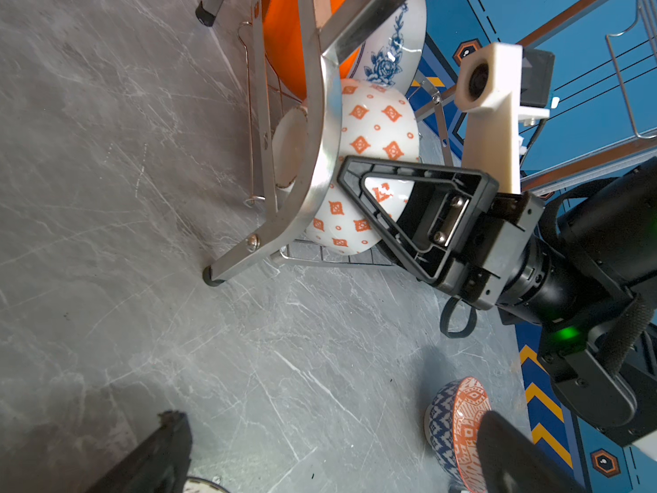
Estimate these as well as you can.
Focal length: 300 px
Determine the displacement, expressed in the gripper frame, that brings the fingertips to the blue-flowered bowl at [392, 55]. I need it in cm. No need to be exact.
Answer: right by 5, then up by 12, then forward by 22
